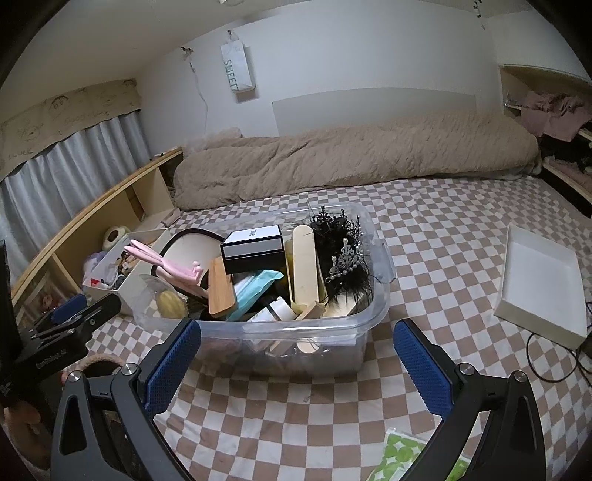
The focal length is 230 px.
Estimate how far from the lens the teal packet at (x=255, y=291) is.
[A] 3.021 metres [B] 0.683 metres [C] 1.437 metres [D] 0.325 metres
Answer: [D] 0.325 metres
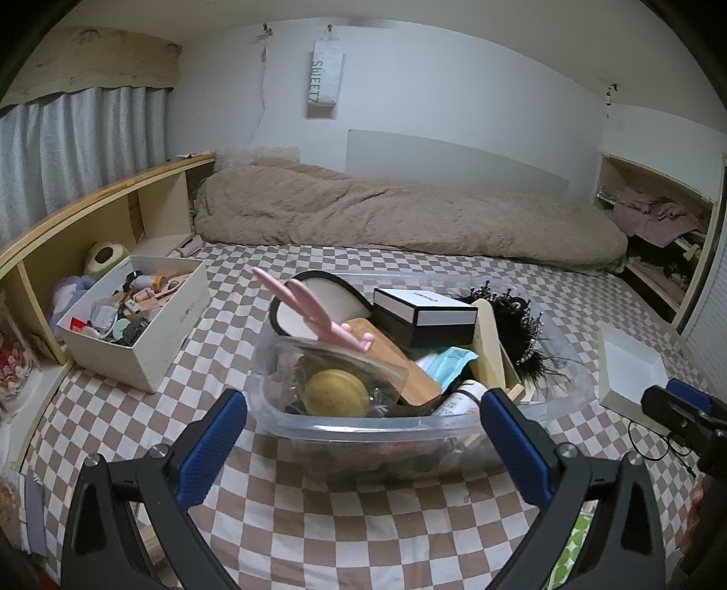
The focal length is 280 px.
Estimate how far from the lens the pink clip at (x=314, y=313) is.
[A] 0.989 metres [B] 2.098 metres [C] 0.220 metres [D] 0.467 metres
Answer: [C] 0.220 metres
